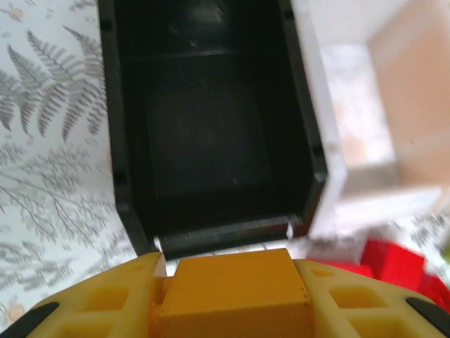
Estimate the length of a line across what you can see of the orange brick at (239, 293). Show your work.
Physical size ≈ 3.5 cm
Edges: (165, 293), (308, 293)
Size in the image = 308 - 165 = 143 px
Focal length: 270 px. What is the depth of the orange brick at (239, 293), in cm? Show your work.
Distance = focal length × physical size / size in the image = 270 × 3.5 / 143 = 6.6 cm
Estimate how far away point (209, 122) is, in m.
0.234
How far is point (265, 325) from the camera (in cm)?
6.6
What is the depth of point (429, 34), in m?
0.207
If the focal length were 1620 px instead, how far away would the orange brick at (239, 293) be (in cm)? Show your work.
Distance = focal length × physical size / size in the image = 1620 × 3.5 / 143 = 39.7 cm
